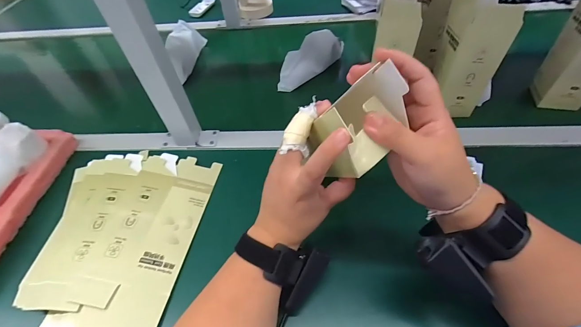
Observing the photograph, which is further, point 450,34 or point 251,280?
point 450,34

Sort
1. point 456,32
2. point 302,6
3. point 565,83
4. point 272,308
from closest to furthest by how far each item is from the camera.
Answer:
point 272,308 < point 456,32 < point 565,83 < point 302,6

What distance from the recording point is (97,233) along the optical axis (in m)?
0.380

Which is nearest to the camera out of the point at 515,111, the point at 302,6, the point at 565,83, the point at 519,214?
the point at 519,214

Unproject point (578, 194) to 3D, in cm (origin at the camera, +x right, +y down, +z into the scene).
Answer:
(42.6, 4.6, 42.7)

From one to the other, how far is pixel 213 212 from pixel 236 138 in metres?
0.155

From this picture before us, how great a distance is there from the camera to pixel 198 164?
0.468m

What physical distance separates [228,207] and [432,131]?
1.003 feet

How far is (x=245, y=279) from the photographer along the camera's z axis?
27.8cm

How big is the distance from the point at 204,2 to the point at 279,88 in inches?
19.72

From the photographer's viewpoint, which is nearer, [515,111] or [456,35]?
[456,35]

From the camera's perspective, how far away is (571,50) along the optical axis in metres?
0.442

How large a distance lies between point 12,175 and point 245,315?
1.428 feet

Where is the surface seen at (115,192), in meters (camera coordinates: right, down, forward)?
(-0.260, 0.042, 0.420)

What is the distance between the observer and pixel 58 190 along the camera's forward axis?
469 mm

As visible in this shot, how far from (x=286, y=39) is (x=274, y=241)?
0.653m

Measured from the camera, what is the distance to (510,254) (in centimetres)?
23.1

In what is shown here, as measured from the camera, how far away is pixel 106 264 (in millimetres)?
352

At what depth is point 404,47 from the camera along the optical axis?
0.427 metres

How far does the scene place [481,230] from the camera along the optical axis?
0.236 m

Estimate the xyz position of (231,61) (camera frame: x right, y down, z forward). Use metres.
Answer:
(-0.170, -0.293, 0.817)

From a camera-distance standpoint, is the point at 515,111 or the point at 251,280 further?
the point at 515,111
